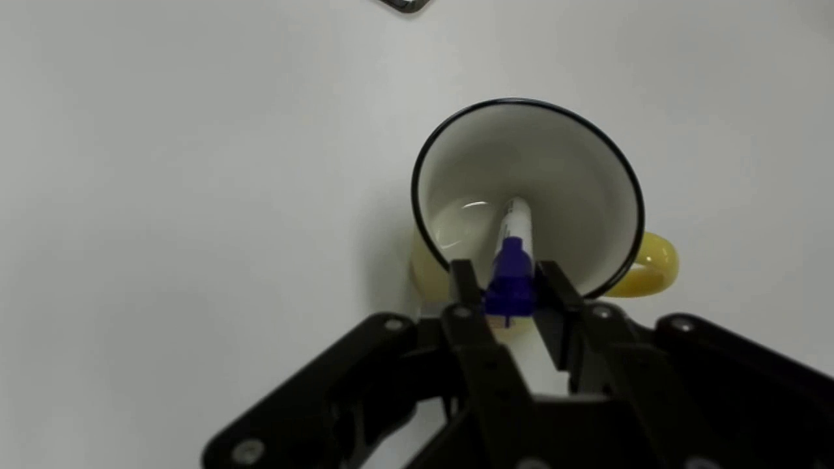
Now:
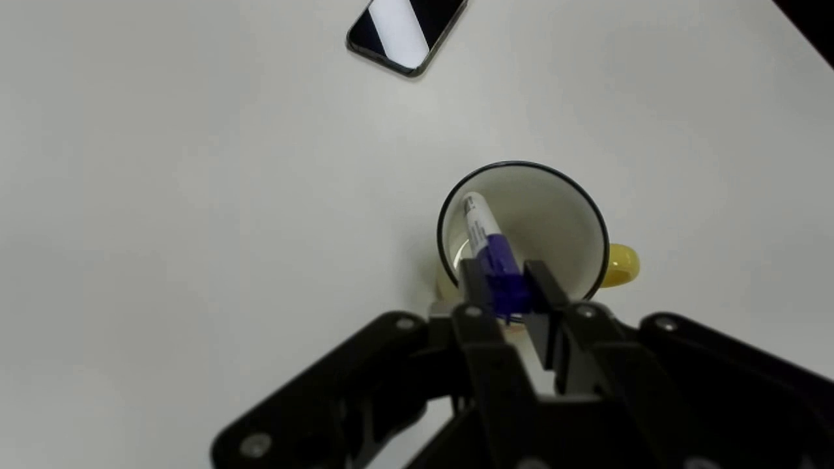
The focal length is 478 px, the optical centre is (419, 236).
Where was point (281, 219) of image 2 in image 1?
[219, 148]
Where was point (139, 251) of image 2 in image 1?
[35, 163]
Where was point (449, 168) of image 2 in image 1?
[434, 117]
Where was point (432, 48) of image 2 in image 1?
out of view
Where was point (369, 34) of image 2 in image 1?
out of view
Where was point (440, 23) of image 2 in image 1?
out of view
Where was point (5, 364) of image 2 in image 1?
out of view
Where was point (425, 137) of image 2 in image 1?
[410, 79]
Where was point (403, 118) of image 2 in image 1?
[388, 55]
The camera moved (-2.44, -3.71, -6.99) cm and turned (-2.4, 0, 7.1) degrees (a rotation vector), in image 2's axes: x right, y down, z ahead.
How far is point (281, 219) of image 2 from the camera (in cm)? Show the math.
Same point in image 1: (219, 148)
Lens distortion: small
Corrected for the turn = (219, 148) rotated by (2.4, 0, -7.1) degrees = (207, 153)
Shift in x = 207 - 281 = -74 px
Pixels from centre = 207 - 419 = -212 px
Depth = (focal length · move right - pixels from centre · move ahead) / shift = (478 · (-2.44) - (-212) · (-6.99)) / (-74) = (-1166.32 - 1481.88) / (-74) = -2648.2 / (-74) = 35.8 cm
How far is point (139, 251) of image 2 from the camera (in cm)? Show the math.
Same point in image 1: (35, 163)
Lens distortion: small
Corrected for the turn = (35, 163) rotated by (2.4, 0, -7.1) degrees = (26, 191)
Shift in x = 26 - 139 = -113 px
Pixels from centre = 26 - 419 = -393 px
Depth = (focal length · move right - pixels from centre · move ahead) / shift = (478 · (-2.44) - (-393) · (-6.99)) / (-113) = (-1166.32 - 2747.07) / (-113) = -3913.39 / (-113) = 34.6 cm
